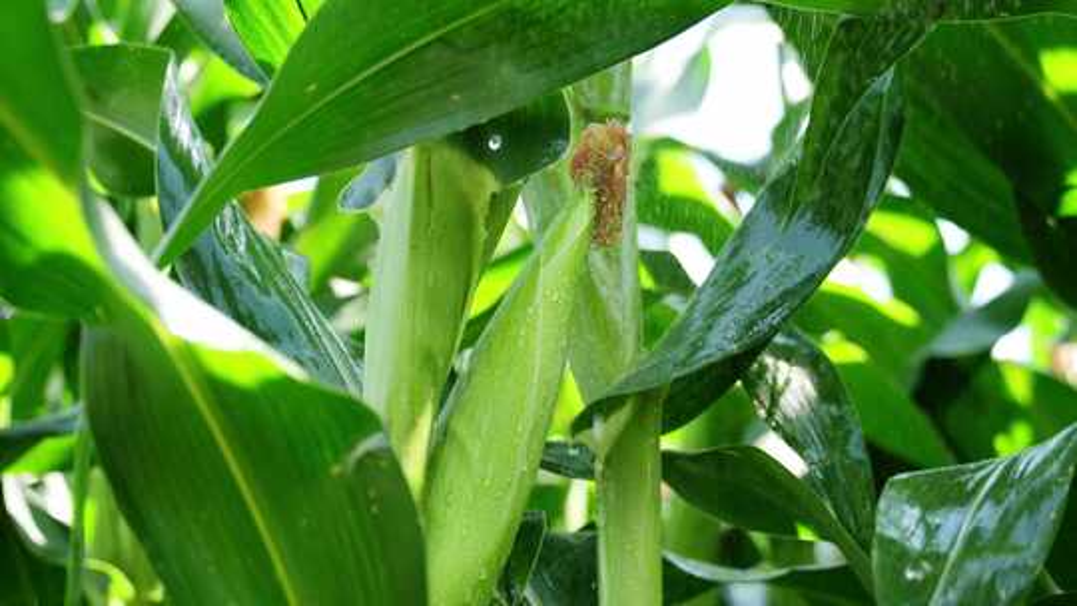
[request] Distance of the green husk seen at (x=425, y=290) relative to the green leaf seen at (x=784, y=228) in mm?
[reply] 198 millimetres
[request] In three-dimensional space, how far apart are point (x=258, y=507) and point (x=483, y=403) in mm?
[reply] 126 millimetres
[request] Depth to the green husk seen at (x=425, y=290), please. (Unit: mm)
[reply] 1090 millimetres
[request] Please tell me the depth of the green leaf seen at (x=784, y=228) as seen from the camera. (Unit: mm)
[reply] 1210 millimetres
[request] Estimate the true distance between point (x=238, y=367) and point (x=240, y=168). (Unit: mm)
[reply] 105 millimetres
